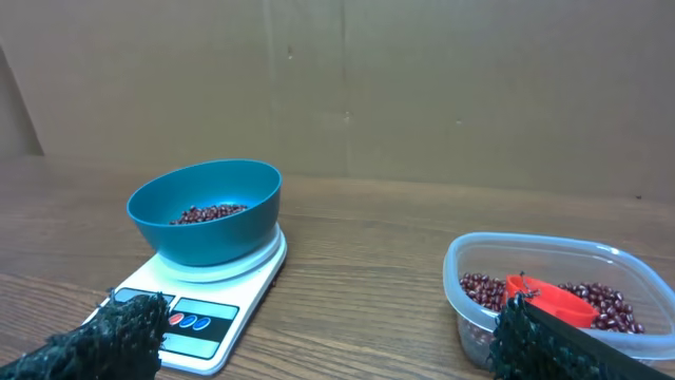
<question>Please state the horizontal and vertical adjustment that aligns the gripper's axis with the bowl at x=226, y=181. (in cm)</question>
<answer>Left by 15.0 centimetres / down by 11.3 centimetres.</answer>
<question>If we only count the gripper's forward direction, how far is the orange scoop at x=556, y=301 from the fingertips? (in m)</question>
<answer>~0.148 metres.</answer>
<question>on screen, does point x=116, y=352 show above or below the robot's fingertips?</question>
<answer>Below.</answer>
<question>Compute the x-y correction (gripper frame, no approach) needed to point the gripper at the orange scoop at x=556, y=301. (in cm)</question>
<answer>Right by 18.3 centimetres / down by 13.2 centimetres.</answer>
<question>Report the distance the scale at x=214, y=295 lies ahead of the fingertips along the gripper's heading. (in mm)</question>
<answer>~195 millimetres.</answer>
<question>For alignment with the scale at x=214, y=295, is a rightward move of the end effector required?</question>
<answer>Nope.</answer>
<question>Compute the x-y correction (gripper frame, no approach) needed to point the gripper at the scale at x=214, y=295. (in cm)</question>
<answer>Left by 12.2 centimetres / down by 16.9 centimetres.</answer>
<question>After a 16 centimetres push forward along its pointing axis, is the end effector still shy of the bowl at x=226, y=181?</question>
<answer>Yep.</answer>
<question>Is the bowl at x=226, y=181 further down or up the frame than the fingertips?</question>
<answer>Up.</answer>
